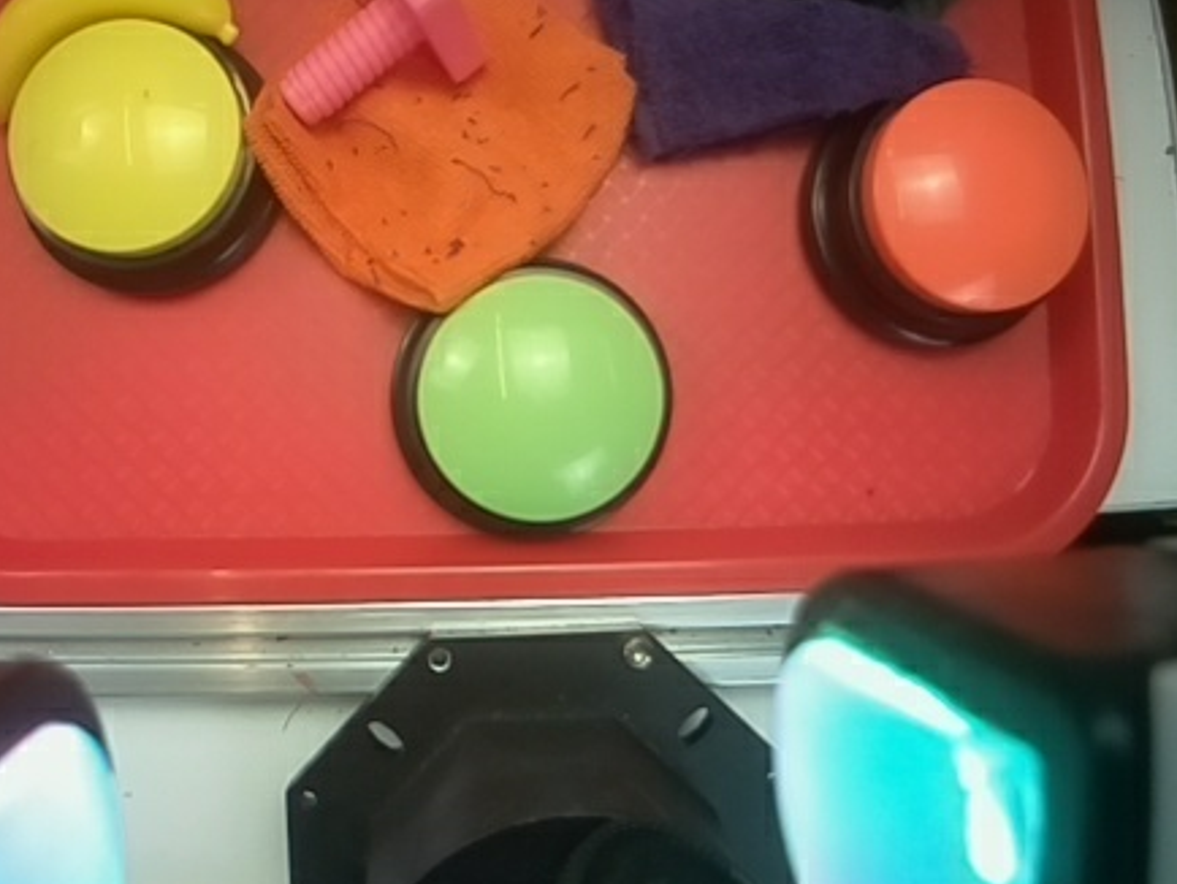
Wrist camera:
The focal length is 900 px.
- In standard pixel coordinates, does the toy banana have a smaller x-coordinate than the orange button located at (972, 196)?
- yes
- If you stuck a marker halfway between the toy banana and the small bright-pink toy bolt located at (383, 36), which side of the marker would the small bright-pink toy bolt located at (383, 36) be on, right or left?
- right
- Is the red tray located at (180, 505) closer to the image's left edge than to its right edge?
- yes
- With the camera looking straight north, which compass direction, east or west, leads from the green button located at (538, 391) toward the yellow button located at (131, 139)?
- west
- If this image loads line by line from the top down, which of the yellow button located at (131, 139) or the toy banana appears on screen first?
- the toy banana
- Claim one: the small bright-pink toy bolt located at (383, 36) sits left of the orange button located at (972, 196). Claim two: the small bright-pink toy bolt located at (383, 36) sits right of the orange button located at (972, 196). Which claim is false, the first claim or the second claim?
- the second claim
